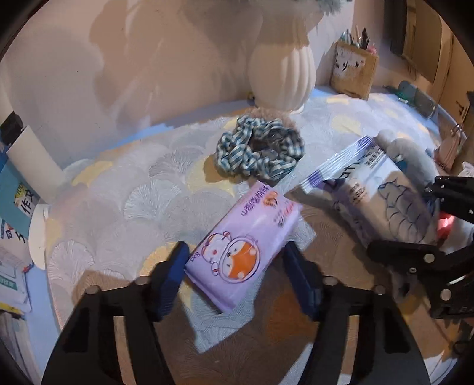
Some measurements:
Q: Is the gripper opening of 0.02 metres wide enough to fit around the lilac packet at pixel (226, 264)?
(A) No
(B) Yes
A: A
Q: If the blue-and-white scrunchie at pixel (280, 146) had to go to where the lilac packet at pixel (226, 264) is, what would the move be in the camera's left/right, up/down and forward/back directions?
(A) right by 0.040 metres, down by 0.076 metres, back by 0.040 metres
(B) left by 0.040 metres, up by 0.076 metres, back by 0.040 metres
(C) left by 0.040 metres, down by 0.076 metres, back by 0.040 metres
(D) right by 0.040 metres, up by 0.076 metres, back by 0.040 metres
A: C
